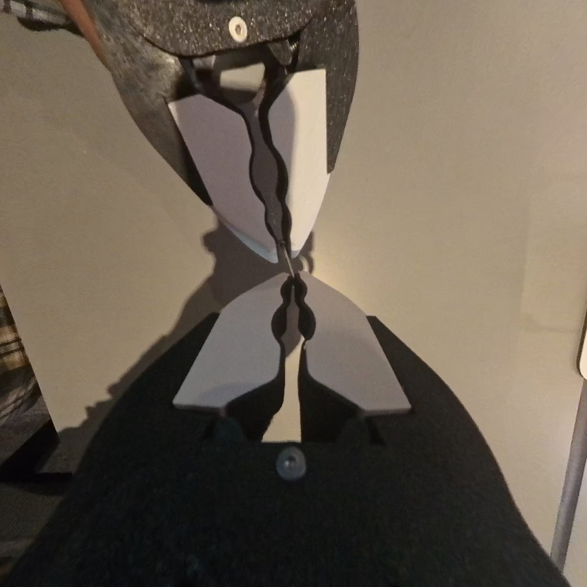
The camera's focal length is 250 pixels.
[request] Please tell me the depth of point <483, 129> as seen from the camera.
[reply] 21.6 cm.
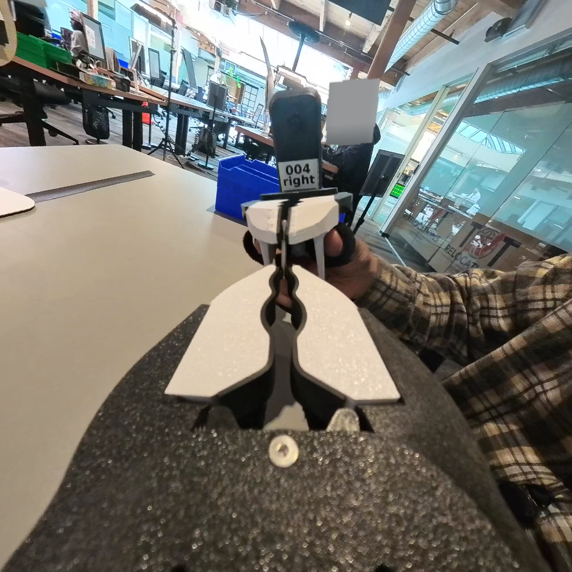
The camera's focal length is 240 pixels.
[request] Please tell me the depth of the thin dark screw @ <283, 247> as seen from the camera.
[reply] 12.6 cm.
